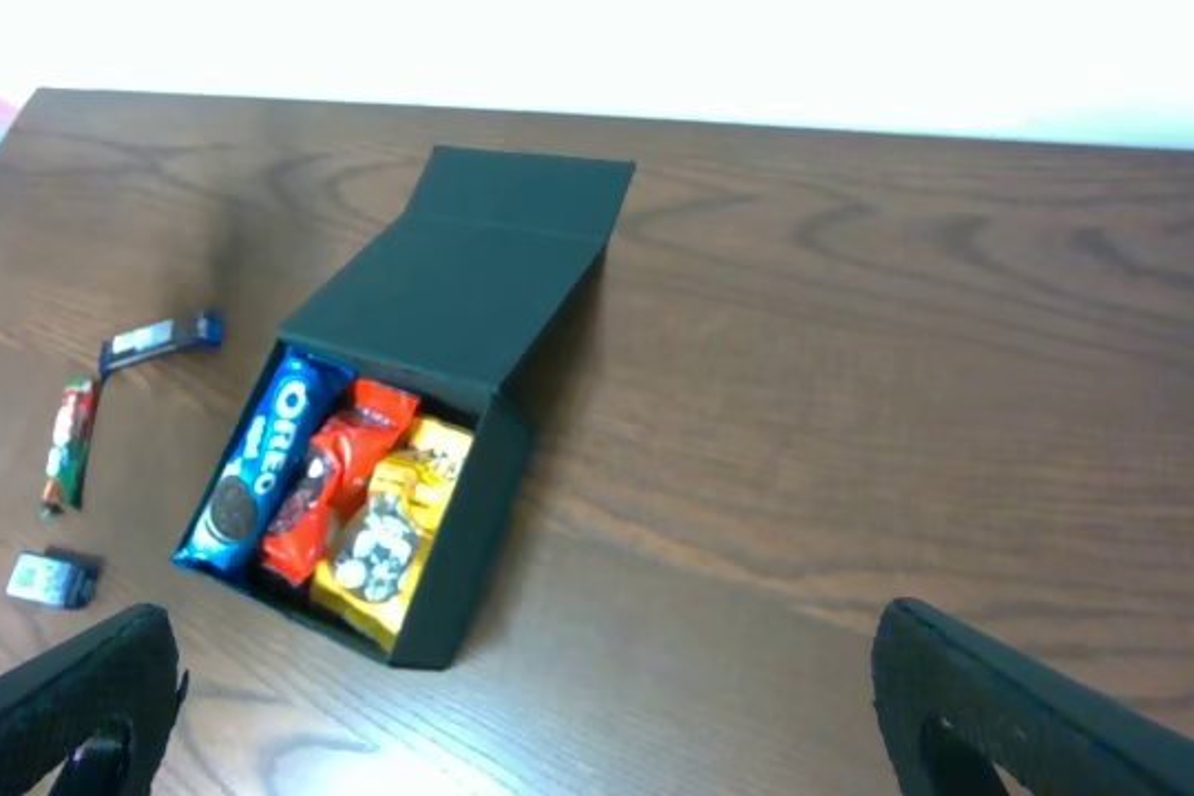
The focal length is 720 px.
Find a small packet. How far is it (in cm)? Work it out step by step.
Pixel: (361, 432)
Edge pixels: (277, 573), (386, 388)
Size in the image = sqrt((386 - 277)^2 + (573 - 388)^2) = 215 px
Physical size: about 15.0 cm
Distance = focal length * physical size / size in the image = 720 * 15.0 / 215 = 50.2 cm
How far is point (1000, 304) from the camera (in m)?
0.454
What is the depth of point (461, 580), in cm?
47.8
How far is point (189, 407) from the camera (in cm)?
66.6
